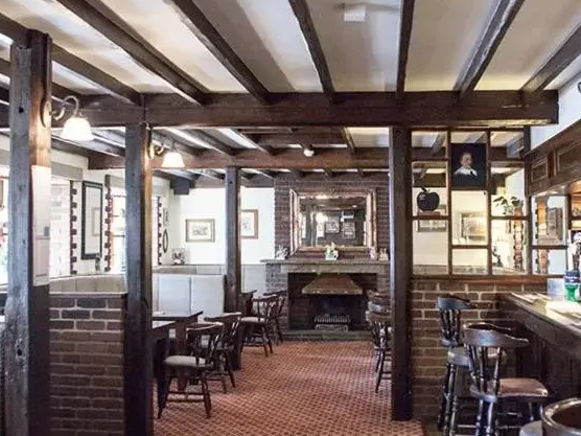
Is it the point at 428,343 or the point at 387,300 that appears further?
the point at 387,300

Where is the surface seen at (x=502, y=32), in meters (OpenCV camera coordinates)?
(1.09, -0.95, 3.25)

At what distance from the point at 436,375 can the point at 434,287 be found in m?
0.72

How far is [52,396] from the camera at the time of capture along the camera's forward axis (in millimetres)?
4600

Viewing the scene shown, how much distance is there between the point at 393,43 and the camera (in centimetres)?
382

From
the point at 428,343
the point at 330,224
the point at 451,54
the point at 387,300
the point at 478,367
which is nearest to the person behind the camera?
the point at 478,367

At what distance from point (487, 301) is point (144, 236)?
8.85 ft

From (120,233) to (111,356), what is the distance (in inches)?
206

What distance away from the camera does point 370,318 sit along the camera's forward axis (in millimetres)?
6409

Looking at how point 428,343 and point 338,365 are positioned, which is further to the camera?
point 338,365

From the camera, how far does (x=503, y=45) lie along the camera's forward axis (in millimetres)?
3893

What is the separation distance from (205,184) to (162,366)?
5785 mm

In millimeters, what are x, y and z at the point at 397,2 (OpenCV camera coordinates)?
(533, -1065, 3164)

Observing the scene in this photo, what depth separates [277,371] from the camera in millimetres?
7033

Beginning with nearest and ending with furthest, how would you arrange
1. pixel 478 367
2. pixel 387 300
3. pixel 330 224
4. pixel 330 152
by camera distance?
pixel 478 367, pixel 387 300, pixel 330 152, pixel 330 224

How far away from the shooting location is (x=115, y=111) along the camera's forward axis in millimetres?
4968

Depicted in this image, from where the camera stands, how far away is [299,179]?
34.0ft

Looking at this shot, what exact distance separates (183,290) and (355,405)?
3098 mm

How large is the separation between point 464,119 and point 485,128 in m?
0.27

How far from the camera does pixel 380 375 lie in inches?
237

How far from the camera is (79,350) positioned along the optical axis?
4545mm

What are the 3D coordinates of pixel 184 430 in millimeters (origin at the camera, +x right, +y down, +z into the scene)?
(-812, 1632, 4850)

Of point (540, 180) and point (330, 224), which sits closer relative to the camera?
point (540, 180)
